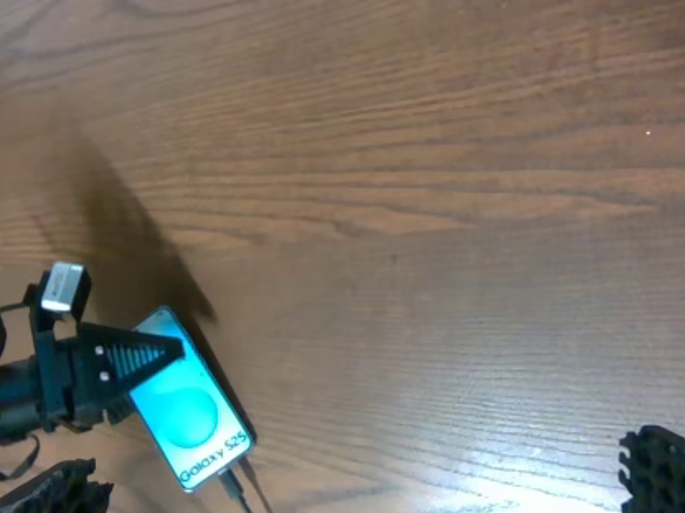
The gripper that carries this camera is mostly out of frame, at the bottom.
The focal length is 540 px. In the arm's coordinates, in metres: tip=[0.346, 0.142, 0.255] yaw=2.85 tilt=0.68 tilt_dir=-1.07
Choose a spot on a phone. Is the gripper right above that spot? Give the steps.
Phone: pixel (190, 419)
Spot straight below the gripper: (564, 363)
Error right in the image ≈ -0.281 m
Error up in the image ≈ -0.058 m
Image right, in the arm's axes = (cos(yaw), sin(yaw)) = (cos(2.85), sin(2.85)) = (-0.958, 0.287)
Image up, in the arm's axes = (-sin(yaw), cos(yaw)) = (-0.287, -0.958)
Move = error right × image right + error up × image up = -0.281 × (-0.958, 0.287) + (-0.058) × (-0.287, -0.958) = (0.286, -0.025) m
New position = tip + move = (0.346, 0.142) + (0.286, -0.025) = (0.632, 0.117) m
Length of the move = √(0.286² + (-0.025)²) = 0.287 m
Lined up (within 0.02 m)? 0.287 ≥ 0.02, so no
